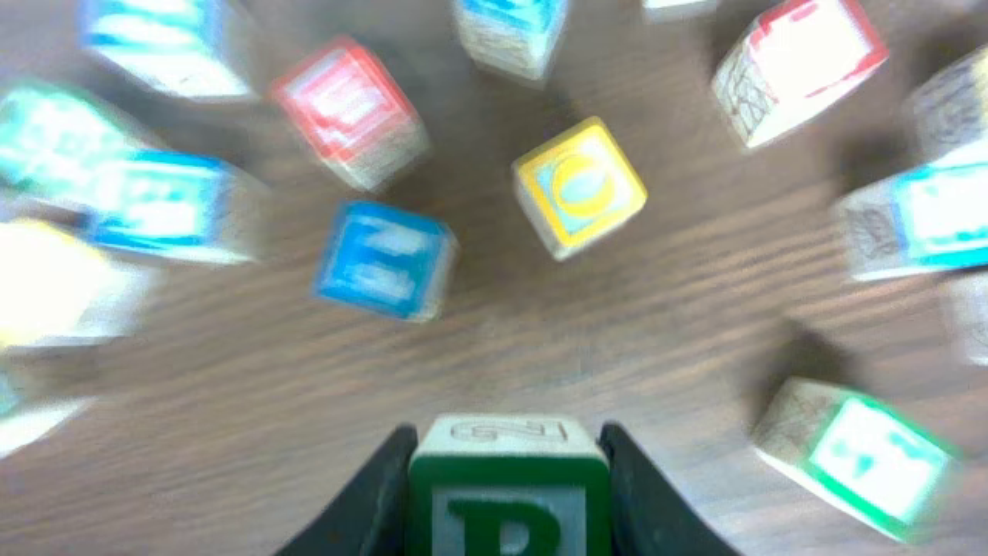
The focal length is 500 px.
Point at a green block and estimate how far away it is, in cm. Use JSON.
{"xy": [510, 471], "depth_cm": 7.3}
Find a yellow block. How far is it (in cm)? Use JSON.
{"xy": [53, 269], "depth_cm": 15.6}
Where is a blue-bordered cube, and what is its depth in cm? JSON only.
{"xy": [392, 247], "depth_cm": 15.3}
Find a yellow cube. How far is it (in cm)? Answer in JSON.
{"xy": [581, 192], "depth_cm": 15.5}
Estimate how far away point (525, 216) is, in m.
0.18
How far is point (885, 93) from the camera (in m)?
0.18
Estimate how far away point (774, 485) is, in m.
0.17
